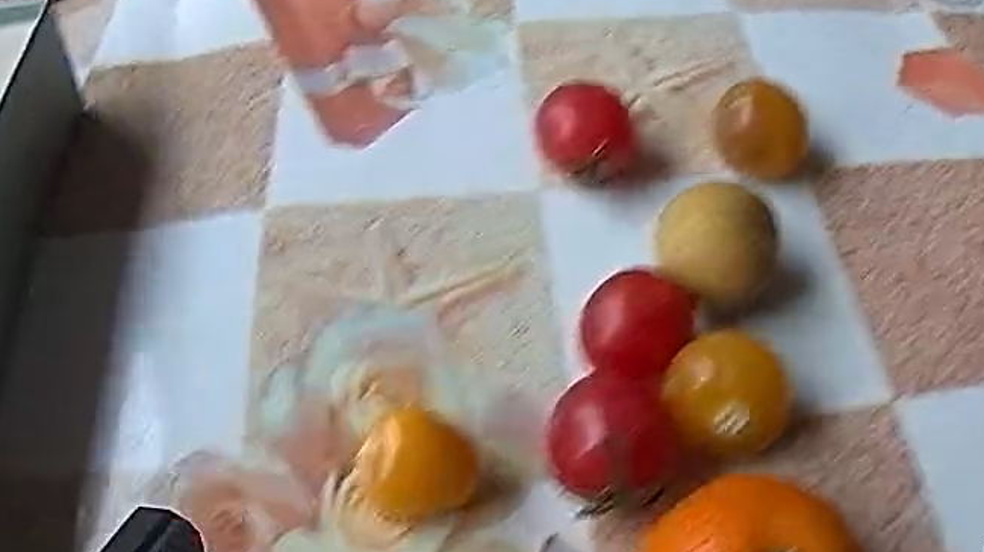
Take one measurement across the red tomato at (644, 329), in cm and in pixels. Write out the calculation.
Physical size ≈ 1.9 cm
Opposite edges: (588, 301), (680, 347)
Size in pixels = √((680 - 588)² + (347 - 301)²) = 103 px
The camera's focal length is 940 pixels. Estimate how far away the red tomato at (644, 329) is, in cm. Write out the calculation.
Depth = focal length · physical size / size in pixels = 940 · 1.9 / 103 = 17.3 cm
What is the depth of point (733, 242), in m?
0.179
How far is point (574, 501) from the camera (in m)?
0.165
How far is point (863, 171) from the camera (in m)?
0.225
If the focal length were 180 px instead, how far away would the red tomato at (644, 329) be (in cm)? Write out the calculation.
Depth = focal length · physical size / size in pixels = 180 · 1.9 / 103 = 3.3 cm
